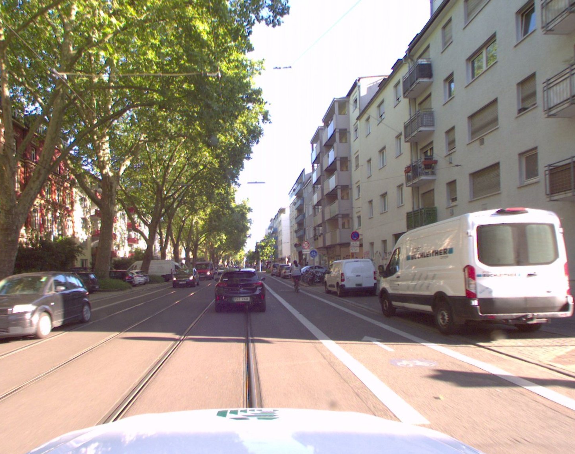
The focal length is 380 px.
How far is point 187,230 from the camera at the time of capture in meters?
72.9

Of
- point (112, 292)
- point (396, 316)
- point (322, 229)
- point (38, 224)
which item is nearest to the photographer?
point (396, 316)

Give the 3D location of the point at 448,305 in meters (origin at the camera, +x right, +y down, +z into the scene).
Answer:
(3.35, 1.68, 8.47)

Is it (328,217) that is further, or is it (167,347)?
(328,217)

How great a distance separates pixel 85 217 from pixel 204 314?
148 feet

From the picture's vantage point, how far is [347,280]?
18386 mm

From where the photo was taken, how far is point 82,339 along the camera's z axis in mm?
7782

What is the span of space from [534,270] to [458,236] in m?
1.48

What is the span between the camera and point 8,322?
748cm

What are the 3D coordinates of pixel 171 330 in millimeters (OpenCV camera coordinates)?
(-2848, 2487, 8862)

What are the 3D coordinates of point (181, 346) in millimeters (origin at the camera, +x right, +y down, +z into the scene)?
(-2046, 2263, 6973)

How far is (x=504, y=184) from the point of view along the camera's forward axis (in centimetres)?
1703

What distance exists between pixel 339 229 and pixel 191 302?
24625mm

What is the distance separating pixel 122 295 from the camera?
850 inches

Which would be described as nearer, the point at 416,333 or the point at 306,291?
the point at 416,333

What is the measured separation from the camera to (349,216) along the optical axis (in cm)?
3864

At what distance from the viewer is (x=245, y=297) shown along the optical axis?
11.8 meters

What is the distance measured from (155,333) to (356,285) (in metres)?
11.8

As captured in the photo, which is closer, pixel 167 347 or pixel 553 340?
pixel 167 347

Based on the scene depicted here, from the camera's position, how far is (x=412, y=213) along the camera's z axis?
2381 centimetres

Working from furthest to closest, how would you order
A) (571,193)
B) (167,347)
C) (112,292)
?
(112,292)
(571,193)
(167,347)

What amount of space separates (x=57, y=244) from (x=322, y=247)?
101ft

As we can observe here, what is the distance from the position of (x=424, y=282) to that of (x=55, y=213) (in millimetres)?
42746
